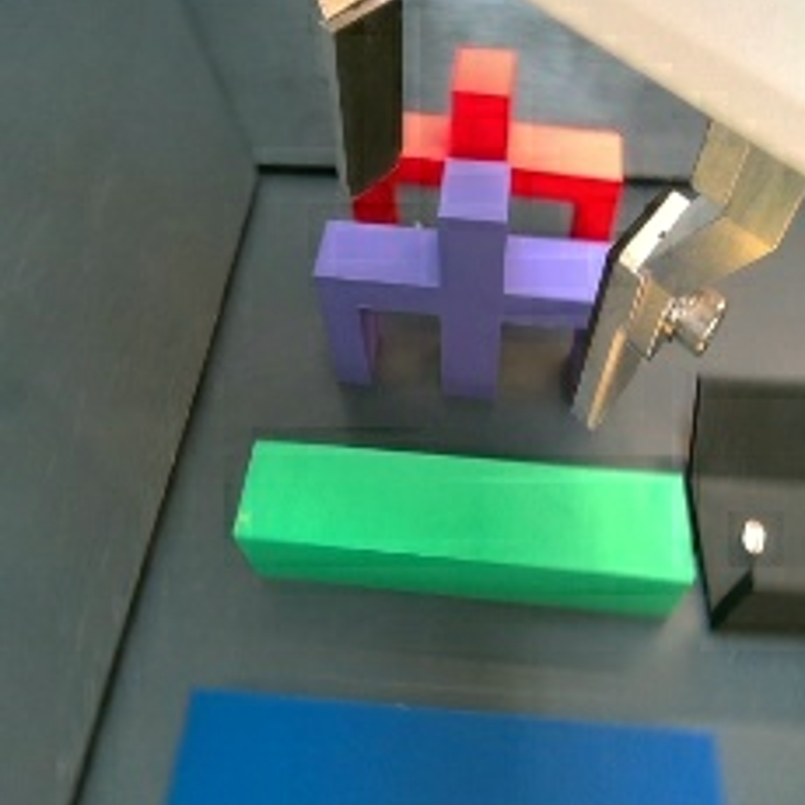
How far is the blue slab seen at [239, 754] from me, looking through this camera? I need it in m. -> Its depth is about 0.203 m.
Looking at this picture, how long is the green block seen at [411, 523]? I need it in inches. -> I'd say 7.8 in.
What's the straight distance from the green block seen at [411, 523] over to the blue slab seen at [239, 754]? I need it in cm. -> It's about 9.3 cm.
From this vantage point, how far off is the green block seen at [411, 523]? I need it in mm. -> Maybe 242 mm.
